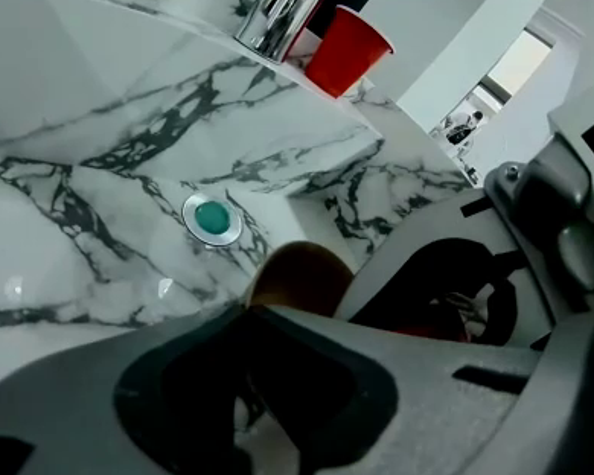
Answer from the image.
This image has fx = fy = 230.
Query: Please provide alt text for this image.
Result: A gripper's view of a white, dark-veined surface with a red cup and a round teal-centered object.
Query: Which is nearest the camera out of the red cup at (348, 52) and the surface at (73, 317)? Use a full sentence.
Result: Between the red cup at (348, 52) and the surface at (73, 317), the one more in the foreground is the surface at (73, 317).
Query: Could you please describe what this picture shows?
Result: The picture shows a tilted view past grey gripper parts towards a white marble-patterned surface, with a red cup beside a shiny metallic object near the top, a round object with a teal center, and a brown rounded object close to the gripper.
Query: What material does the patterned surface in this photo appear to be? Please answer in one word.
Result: Marble
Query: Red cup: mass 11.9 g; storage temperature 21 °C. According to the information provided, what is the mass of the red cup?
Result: The mass of the red cup is 11.9 g.
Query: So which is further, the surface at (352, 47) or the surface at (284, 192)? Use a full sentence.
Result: Looking at the surface at (352, 47) and the surface at (284, 192), the one further back is the surface at (284, 192).
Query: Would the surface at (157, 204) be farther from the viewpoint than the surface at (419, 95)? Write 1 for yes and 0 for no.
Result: 0
